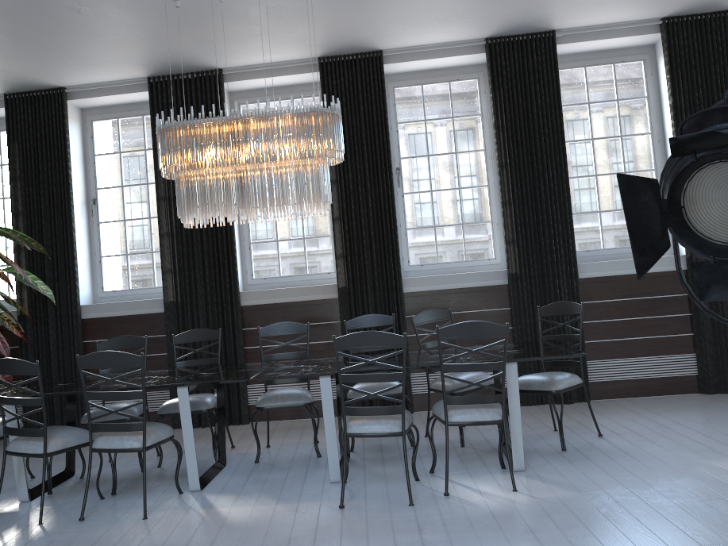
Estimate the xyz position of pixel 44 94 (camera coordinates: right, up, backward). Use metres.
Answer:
(-3.06, 1.71, -6.65)

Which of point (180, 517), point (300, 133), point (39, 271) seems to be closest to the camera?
point (180, 517)

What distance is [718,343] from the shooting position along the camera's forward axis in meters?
6.10

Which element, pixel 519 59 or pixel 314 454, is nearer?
pixel 314 454

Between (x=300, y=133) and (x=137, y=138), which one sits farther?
(x=137, y=138)

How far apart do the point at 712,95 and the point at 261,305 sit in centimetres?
442

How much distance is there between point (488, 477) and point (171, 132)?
3.02 m

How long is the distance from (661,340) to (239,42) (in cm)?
446

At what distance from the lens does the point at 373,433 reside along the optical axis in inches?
154

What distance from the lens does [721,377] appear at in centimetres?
610

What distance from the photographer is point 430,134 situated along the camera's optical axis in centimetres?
676

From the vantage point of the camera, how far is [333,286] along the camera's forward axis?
21.3ft

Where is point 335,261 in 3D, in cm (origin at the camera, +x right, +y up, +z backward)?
(-26, 11, -641)

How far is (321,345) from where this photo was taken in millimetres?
6498

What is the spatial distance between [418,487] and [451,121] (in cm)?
379

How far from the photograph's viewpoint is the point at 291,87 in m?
6.87

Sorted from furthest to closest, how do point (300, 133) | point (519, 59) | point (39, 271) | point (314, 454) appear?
1. point (39, 271)
2. point (519, 59)
3. point (314, 454)
4. point (300, 133)

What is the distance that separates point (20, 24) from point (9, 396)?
2699 mm

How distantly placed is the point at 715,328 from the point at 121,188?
18.7 feet

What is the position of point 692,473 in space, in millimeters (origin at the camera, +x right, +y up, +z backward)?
(1840, -1120, -4009)

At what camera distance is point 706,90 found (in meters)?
6.13

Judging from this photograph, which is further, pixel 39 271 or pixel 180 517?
pixel 39 271

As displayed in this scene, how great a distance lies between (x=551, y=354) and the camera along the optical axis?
4.23 meters
